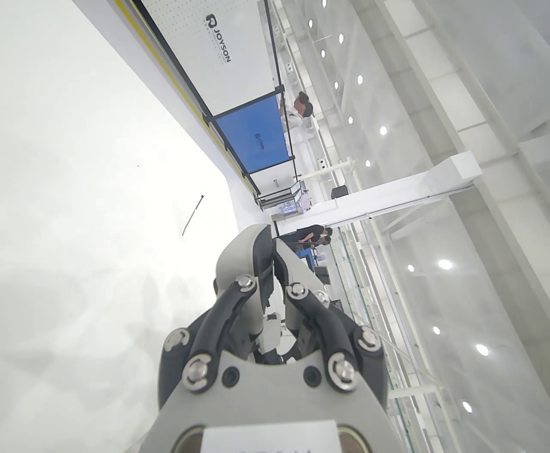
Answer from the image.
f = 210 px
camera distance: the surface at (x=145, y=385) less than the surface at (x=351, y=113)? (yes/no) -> yes
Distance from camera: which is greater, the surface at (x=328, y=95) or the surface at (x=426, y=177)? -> surface at (x=328, y=95)
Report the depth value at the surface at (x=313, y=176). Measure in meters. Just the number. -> 4.89
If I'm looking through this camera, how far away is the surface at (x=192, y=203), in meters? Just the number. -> 0.45
